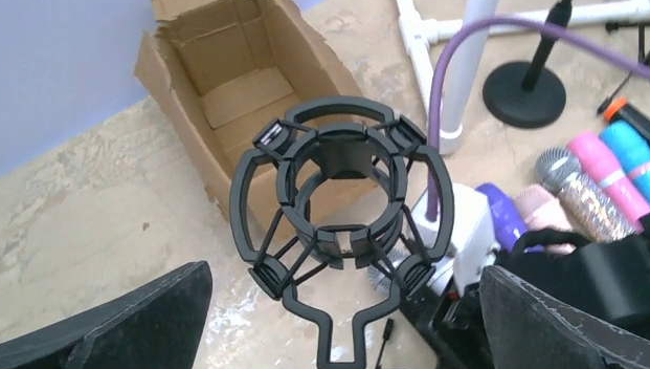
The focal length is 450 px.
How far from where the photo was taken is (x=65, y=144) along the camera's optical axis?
63.9cm

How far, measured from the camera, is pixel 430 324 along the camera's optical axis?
0.303 m

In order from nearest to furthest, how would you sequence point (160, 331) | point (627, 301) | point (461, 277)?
point (160, 331), point (627, 301), point (461, 277)

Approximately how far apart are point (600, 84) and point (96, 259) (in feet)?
2.267

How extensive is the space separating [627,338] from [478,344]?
254 millimetres

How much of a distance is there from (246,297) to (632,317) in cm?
39.9

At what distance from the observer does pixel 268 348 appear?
479 mm

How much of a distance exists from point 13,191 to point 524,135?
66.4cm

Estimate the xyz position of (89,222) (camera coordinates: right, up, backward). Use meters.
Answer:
(-0.286, -0.047, -0.576)

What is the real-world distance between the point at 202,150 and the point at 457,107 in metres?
0.272

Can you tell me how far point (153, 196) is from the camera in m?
0.584

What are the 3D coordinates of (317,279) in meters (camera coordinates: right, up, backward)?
(-0.007, -0.107, -0.509)

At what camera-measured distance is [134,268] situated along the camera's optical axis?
539 mm

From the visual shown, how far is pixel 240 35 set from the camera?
601 millimetres

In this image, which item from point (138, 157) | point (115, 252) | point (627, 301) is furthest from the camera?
point (138, 157)

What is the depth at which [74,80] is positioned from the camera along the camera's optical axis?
0.603 meters

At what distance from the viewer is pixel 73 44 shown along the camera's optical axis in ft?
1.885

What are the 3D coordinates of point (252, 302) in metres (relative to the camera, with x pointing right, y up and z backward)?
(-0.079, -0.131, -0.505)

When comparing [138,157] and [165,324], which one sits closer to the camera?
[165,324]

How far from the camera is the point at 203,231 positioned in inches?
21.80

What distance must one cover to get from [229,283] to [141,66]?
27.2cm

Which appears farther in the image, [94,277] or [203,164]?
[94,277]

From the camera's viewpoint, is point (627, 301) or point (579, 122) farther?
point (579, 122)
